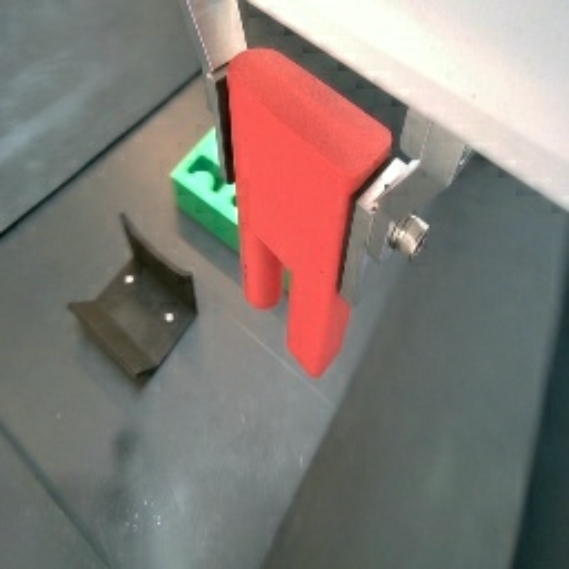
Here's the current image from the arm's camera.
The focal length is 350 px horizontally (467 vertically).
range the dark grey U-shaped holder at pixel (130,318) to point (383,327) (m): 0.344
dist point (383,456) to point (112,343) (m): 0.324
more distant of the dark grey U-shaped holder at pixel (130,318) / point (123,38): point (123,38)
